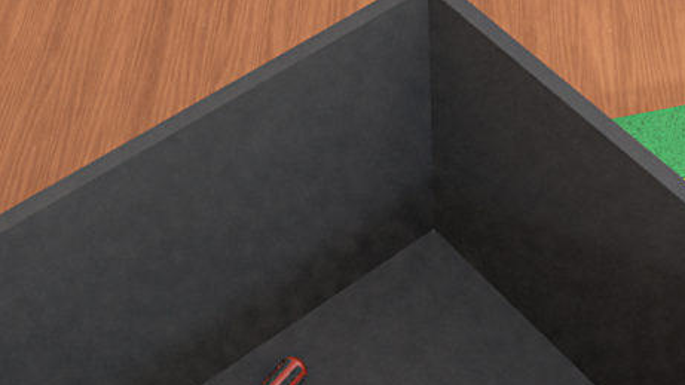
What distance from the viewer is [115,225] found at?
2.039ft

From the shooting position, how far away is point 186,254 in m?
0.67

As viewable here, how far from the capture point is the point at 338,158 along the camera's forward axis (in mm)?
705

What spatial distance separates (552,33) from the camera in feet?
3.07

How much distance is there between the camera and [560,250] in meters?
0.69

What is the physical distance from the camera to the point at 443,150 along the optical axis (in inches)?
29.46
